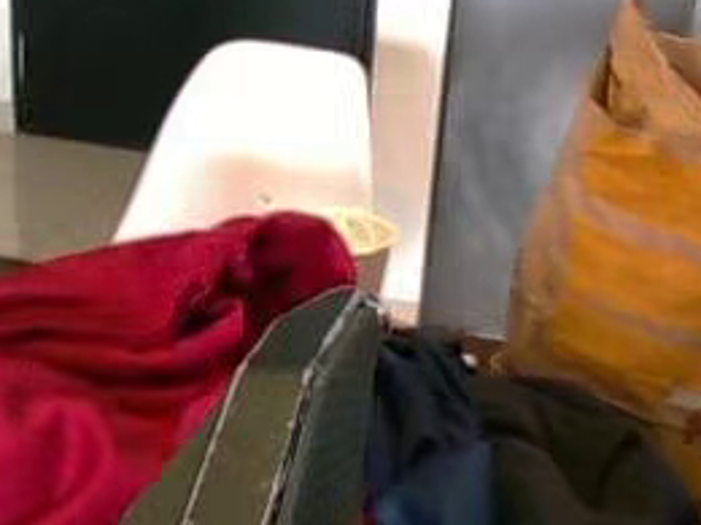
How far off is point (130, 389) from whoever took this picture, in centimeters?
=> 40.7 cm from the camera.
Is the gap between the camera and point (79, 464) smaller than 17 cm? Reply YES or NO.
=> NO
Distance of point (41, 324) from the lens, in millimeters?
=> Around 431 mm.
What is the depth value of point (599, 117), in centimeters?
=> About 59.7 cm from the camera.
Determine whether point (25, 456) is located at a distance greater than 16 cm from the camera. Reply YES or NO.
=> YES
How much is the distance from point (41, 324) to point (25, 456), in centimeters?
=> Best guess: 8.4 cm.
